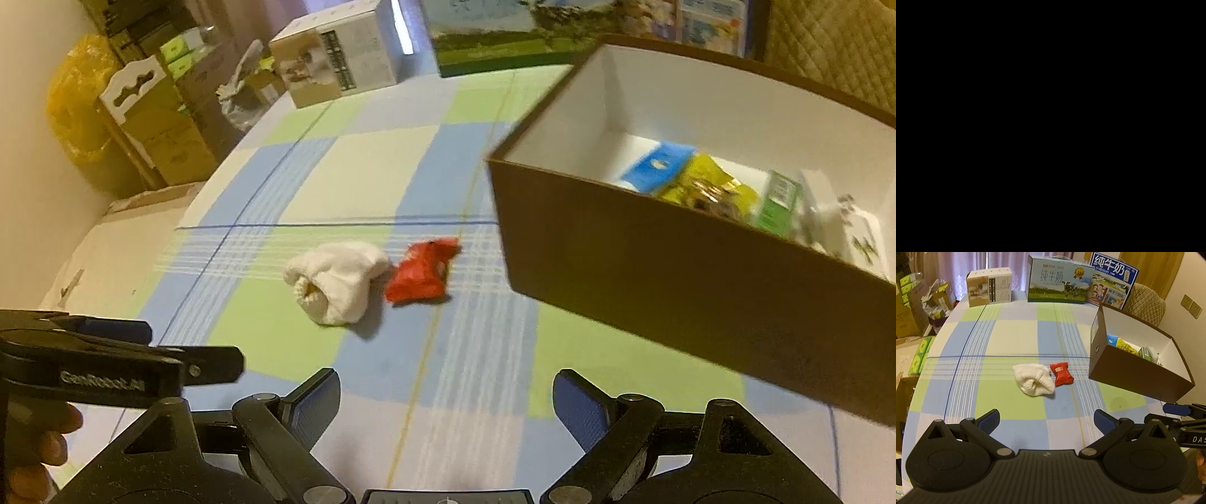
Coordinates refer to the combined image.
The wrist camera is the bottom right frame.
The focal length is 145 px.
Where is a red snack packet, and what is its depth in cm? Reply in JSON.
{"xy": [1061, 373], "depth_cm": 33.3}
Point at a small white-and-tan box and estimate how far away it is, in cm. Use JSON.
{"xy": [989, 288], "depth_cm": 45.5}
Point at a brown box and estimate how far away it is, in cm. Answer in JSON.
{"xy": [1134, 372], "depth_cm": 30.0}
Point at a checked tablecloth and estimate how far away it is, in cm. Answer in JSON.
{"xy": [1012, 337], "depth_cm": 41.3}
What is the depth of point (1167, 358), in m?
0.428
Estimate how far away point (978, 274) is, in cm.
41.5
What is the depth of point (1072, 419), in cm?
29.0
